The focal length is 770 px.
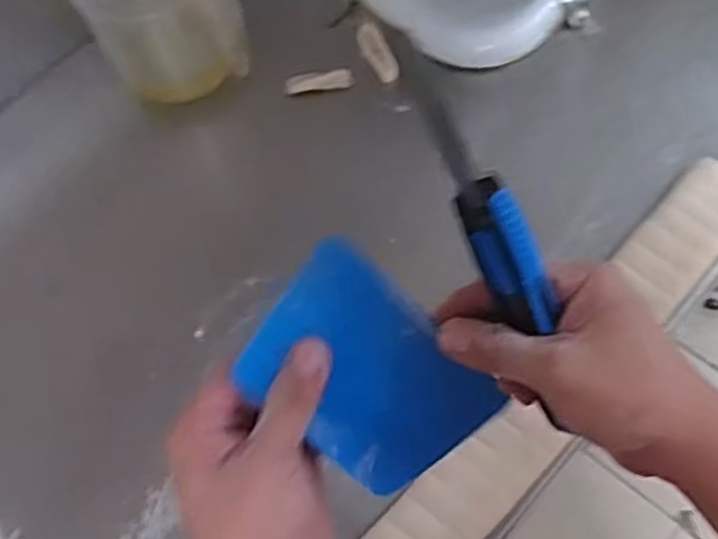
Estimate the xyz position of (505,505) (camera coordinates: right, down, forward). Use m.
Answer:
(0.113, 0.182, 0.576)

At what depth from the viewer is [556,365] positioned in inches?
13.40

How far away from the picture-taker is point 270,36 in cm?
92.7

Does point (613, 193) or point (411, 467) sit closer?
point (411, 467)

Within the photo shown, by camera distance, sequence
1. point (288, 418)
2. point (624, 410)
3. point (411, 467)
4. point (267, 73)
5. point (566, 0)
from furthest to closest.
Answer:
point (267, 73) → point (566, 0) → point (411, 467) → point (288, 418) → point (624, 410)

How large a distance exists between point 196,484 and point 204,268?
22.44 inches

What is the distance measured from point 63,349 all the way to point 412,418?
497mm

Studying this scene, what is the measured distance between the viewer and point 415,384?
398 millimetres

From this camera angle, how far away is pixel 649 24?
0.826 meters

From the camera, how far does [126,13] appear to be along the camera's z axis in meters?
0.746

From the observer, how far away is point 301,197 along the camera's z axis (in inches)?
37.83

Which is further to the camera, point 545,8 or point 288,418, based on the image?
point 545,8

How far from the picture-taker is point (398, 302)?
1.274 ft

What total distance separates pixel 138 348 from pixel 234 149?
10.17 inches

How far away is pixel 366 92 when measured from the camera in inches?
31.85

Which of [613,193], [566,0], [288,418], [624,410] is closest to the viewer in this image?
[624,410]

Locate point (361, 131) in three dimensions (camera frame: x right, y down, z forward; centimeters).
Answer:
(0.5, -14.1, 81.4)

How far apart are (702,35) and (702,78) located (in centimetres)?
5.9

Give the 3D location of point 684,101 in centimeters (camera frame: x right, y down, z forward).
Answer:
(33.0, -16.9, 77.4)

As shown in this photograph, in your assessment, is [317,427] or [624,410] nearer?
[624,410]

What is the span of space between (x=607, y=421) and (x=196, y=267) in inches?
25.60

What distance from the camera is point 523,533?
1.319m

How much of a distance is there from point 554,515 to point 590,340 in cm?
108.1
